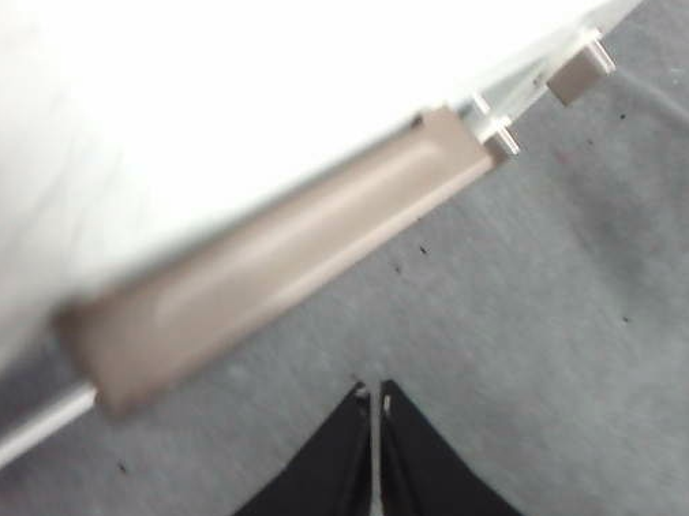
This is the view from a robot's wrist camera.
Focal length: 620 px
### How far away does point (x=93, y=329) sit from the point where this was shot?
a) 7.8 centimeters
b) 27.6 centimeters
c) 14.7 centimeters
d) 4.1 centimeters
c

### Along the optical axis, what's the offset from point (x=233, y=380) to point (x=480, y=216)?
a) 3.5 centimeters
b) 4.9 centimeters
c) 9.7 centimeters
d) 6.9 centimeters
c

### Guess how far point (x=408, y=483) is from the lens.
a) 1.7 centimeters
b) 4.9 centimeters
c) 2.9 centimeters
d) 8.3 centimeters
d

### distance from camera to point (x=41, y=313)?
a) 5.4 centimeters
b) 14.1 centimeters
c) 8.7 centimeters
b

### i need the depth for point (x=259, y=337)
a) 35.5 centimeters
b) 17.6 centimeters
a

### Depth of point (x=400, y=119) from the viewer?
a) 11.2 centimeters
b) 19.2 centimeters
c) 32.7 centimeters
b

